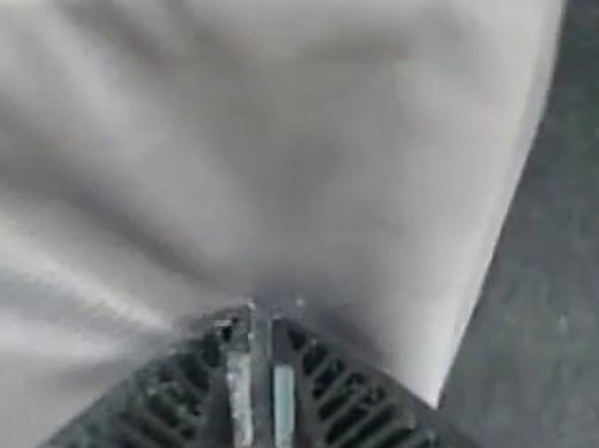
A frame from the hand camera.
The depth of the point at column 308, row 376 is 11.8 cm.
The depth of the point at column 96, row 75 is 12.1 cm.
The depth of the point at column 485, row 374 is 13.3 cm.
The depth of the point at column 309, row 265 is 12.8 cm.
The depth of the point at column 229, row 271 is 13.0 cm.
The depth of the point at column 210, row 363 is 12.3 cm.
